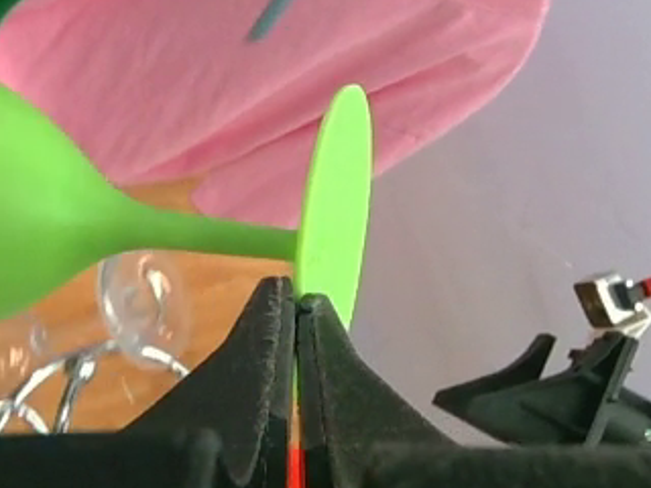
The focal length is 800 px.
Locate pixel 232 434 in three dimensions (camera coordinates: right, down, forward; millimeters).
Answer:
(-9, 19, 79)

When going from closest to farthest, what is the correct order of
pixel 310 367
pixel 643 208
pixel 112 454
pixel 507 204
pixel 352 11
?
pixel 112 454 → pixel 310 367 → pixel 352 11 → pixel 643 208 → pixel 507 204

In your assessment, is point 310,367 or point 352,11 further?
point 352,11

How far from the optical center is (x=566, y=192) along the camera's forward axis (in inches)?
38.06

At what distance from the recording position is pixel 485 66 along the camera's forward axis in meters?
0.61

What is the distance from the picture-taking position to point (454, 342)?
103.4cm

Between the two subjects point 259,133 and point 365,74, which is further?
point 259,133

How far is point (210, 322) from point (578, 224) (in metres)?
0.45

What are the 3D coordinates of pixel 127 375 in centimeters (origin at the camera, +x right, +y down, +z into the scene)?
(-18.1, 11.9, 72.4)

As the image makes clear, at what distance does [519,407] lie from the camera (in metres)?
0.57

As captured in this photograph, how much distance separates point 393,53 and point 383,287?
1.661 feet

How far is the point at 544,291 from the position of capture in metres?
0.98

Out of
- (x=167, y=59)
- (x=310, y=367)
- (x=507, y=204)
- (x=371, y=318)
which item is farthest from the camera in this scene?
(x=371, y=318)

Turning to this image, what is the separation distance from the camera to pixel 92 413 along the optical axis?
67.3 centimetres

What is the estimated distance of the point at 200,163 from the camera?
2.295 feet

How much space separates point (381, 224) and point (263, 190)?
0.40 meters

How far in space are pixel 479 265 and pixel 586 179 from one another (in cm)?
16.8

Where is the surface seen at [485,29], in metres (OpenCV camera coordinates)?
(0.119, -0.160, 0.588)

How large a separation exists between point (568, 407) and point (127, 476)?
58.2cm

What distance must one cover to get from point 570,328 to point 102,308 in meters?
0.72

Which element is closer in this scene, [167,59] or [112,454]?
[112,454]

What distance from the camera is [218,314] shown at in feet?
2.91

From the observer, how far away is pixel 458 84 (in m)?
0.62
